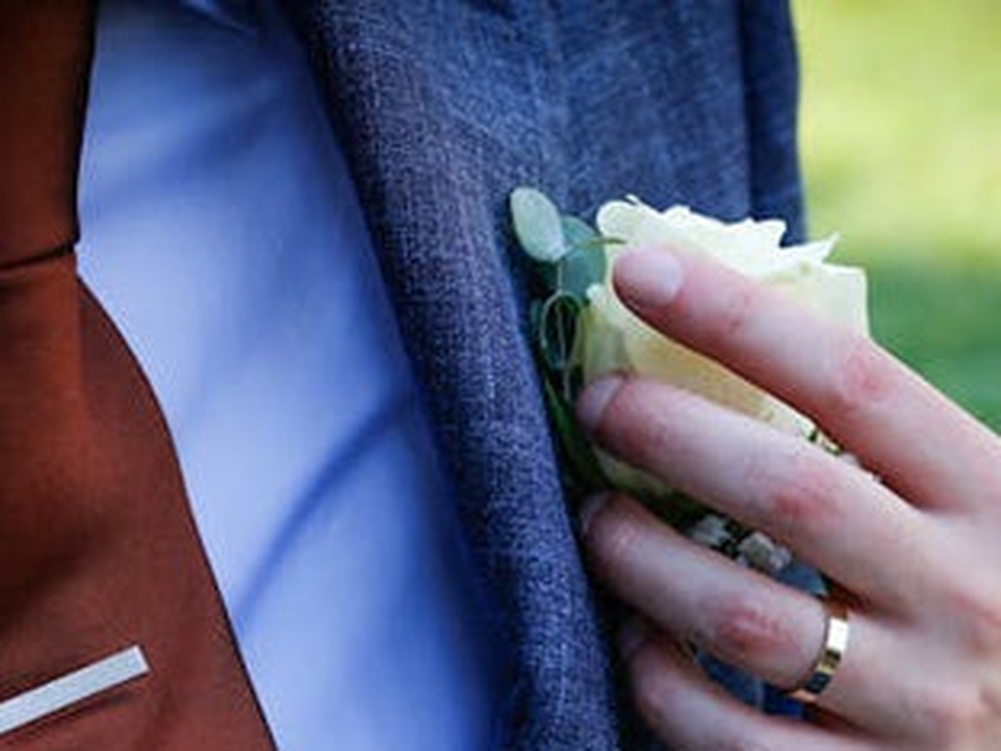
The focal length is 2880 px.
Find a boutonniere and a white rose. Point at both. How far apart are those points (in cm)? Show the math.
Boutonniere: pixel (643, 351), depth ≈ 66.4 cm
White rose: pixel (684, 364), depth ≈ 66.6 cm
Offset in the image plane ≈ 1.0 cm
Depth offset = 66.6 - 66.4 = 0.2 cm
Distance = sqrt(offset in the image plane^2 + depth offset^2) = sqrt(1.0^2 + 0.2^2) = 1.0 cm
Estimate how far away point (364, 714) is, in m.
0.669
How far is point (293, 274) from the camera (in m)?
0.687
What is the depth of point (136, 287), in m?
0.665
